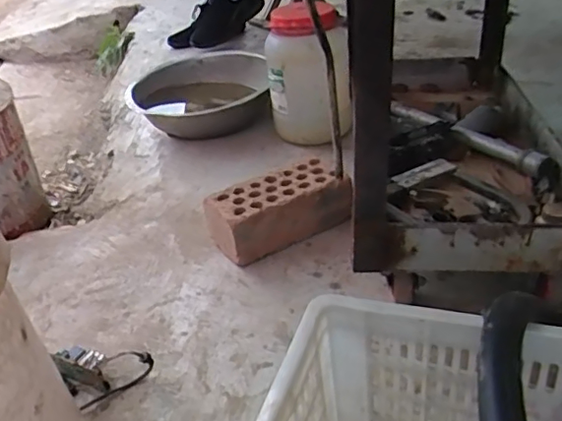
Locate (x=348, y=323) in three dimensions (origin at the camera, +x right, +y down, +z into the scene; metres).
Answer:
(0.059, 0.098, 0.491)

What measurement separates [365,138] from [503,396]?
1.058 feet

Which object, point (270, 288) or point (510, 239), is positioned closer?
point (510, 239)

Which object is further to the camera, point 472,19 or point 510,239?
point 472,19

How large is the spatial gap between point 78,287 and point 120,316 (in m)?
0.137

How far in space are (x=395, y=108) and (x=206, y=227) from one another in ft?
1.417

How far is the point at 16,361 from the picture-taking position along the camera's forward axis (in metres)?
0.490

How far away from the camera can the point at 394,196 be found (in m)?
0.844

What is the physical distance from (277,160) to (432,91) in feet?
1.249

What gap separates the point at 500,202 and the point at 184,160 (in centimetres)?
72.4

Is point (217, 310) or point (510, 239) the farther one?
point (217, 310)

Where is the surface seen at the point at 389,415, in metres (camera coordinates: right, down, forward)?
(0.104, 0.198, 0.543)

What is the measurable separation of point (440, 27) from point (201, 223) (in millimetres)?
1375

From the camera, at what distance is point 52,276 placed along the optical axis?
102.5 cm

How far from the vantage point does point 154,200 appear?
46.06 inches

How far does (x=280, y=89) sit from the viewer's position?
48.82 inches

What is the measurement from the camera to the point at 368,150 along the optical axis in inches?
23.96

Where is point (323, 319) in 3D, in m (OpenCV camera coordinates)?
(0.037, 0.095, 0.490)

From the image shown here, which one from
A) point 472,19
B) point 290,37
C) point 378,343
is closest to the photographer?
point 378,343

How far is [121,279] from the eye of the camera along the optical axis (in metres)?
0.958

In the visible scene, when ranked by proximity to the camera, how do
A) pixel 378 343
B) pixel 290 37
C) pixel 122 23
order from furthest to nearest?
1. pixel 122 23
2. pixel 290 37
3. pixel 378 343

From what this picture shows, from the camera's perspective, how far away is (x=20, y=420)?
48.8 cm

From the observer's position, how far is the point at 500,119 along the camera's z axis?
1037 mm
